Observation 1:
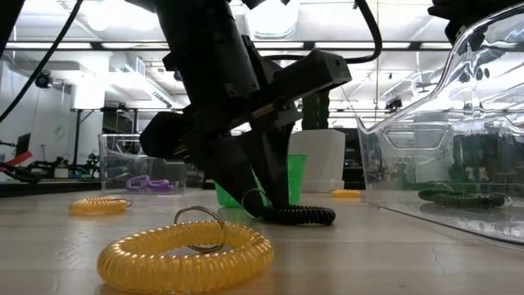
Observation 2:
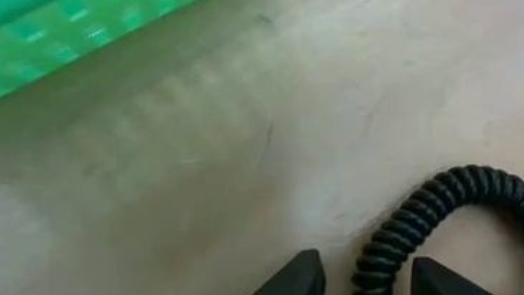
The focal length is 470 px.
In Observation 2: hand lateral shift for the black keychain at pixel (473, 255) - Right by 2.5 cm.
